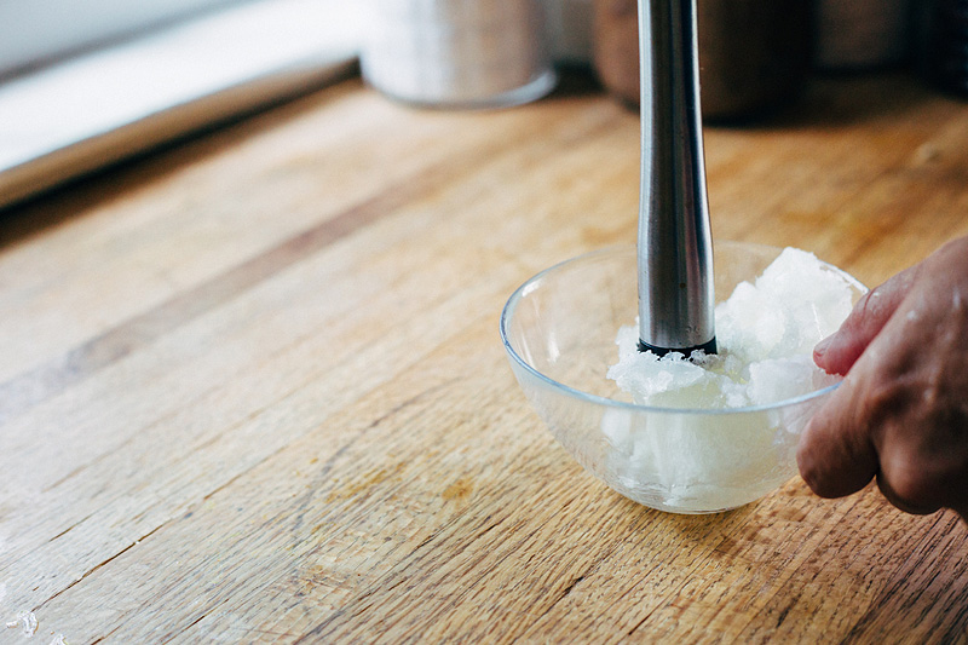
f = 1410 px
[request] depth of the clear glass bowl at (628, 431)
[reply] 495 mm
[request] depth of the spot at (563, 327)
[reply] 592 mm
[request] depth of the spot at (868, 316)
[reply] 494 mm
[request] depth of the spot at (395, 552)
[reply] 552 mm
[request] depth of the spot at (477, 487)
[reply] 587 mm
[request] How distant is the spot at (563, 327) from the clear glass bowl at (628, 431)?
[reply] 105 mm
